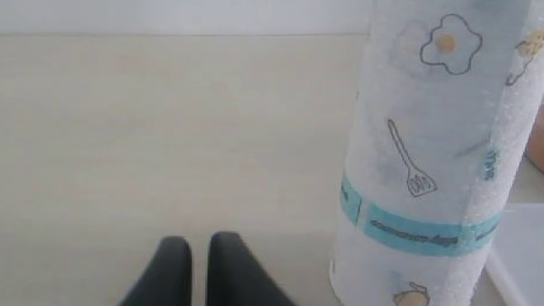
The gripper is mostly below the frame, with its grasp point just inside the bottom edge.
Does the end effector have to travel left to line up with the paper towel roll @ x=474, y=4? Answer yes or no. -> No.
